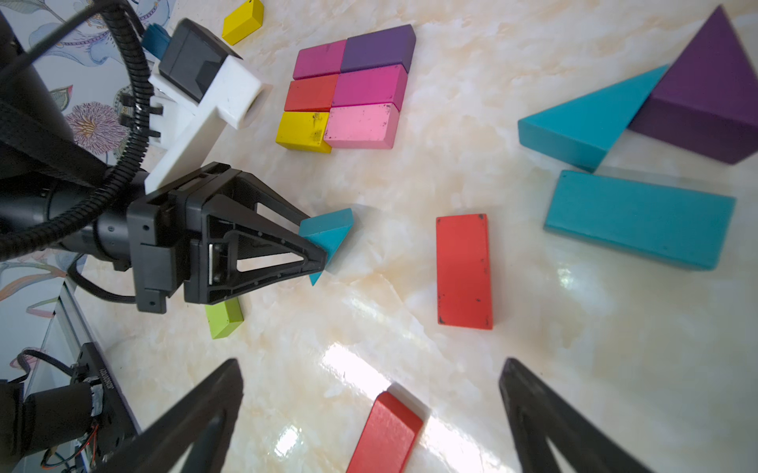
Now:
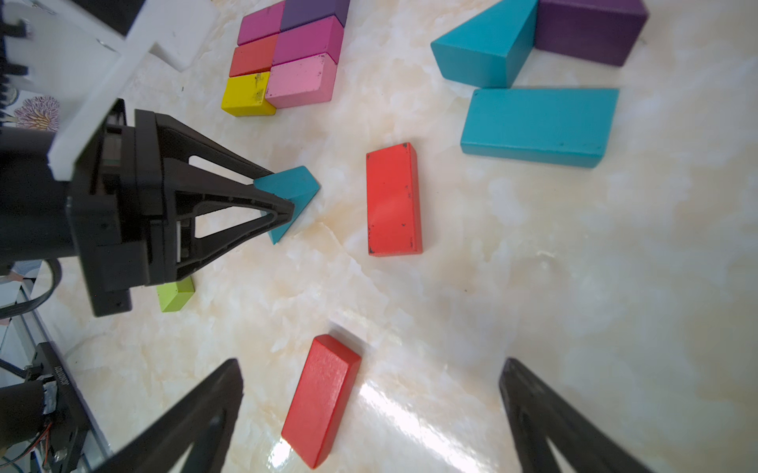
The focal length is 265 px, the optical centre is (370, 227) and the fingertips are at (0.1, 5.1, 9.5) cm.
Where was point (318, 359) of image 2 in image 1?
[381, 420]
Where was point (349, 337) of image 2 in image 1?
[411, 398]
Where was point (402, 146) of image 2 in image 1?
[478, 216]
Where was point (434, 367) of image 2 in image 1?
[503, 446]
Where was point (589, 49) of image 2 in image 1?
[696, 144]
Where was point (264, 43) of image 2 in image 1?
[323, 81]
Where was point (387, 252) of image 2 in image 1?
[458, 324]
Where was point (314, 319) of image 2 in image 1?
[371, 372]
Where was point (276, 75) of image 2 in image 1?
[336, 117]
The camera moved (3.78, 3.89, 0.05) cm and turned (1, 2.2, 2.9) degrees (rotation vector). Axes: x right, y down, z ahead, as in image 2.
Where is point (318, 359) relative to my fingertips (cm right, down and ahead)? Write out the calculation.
Same point in image 1: (381, 420)
Lens distortion: small
Without the rotation = (381, 420) rotated by (-1, -2.2, -2.9) degrees = (381, 426)
Shift in y = 426 - 359 = 67 px
Pixels from centre = 426 - 227 = 199 px
Depth = (focal length * move down - pixels from centre * move ahead) / shift = (265 * 3.89 - 199 * 0.05) / 67 = (1030.85 - 9.95) / 67 = 1020.9 / 67 = 15.2 cm
Right of the camera ~ -2.9 cm
Down from the camera ~ 7.1 cm
Offset = (right, down, depth) - fingertips = (-2.9, 7.1, 15.2) - (0.1, 5.1, 9.5) = (-3.0, 2.0, 5.7) cm
Between the fingers? no
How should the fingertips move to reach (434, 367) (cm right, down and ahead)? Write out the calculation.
Same point in image 1: (503, 446)
Lens distortion: small, but non-square pixels can throw off triangulation
Estimated depth ~ 14.4 cm
Right of the camera ~ 3.5 cm
Down from the camera ~ 7.2 cm
Offset = (right, down, depth) - fingertips = (3.5, 7.2, 14.4) - (0.1, 5.1, 9.5) = (3.4, 2.1, 4.9) cm
Between the fingers? no
